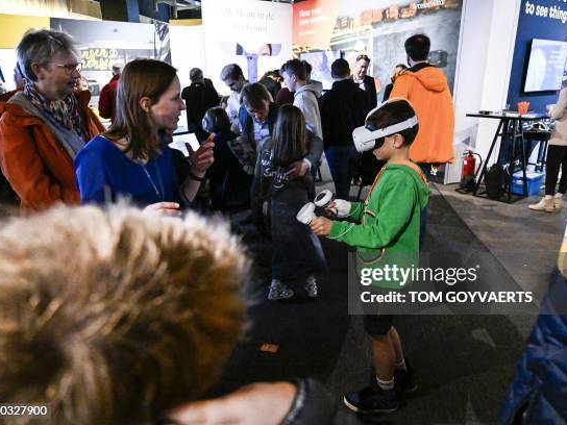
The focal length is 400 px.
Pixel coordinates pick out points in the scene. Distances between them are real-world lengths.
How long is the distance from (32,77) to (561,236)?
4.55 m

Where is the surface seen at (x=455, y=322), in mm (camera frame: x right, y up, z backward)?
(1130, -720, -2630)

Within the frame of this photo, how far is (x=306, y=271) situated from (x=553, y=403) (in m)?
2.17

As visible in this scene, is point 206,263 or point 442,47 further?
point 442,47

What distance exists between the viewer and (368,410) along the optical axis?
1906 millimetres

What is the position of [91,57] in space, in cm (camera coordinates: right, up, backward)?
(-323, 261, -688)

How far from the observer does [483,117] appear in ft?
16.6

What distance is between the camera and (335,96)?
4221mm

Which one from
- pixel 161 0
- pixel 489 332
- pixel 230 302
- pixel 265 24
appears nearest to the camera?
pixel 230 302

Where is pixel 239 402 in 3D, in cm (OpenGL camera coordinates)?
(-6, -25, -53)

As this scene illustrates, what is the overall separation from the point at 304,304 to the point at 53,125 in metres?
1.92

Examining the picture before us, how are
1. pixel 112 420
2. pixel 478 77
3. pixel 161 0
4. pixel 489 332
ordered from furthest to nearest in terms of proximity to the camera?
pixel 161 0 → pixel 478 77 → pixel 489 332 → pixel 112 420

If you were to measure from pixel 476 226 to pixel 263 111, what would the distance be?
2.69 m

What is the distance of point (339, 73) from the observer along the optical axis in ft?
13.6

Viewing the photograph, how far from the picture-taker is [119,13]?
35.6 ft

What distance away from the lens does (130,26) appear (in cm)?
735

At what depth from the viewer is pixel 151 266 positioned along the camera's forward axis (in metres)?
0.43

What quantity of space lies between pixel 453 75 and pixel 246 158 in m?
3.75

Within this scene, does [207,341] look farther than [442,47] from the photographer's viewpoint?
No

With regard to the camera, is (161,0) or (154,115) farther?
(161,0)

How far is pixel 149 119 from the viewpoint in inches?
56.6

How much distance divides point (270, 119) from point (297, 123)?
0.54 meters

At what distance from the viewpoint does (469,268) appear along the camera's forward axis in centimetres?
345
